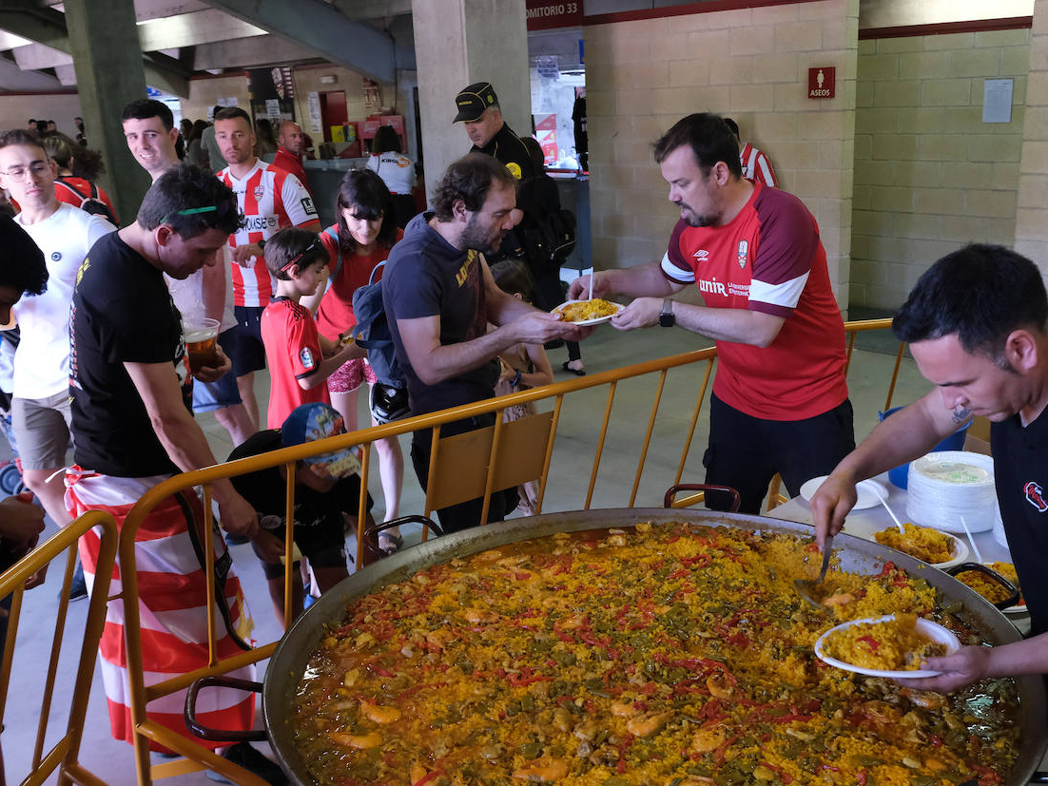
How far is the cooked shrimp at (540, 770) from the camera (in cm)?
177.8
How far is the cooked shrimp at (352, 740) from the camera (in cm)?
188.1
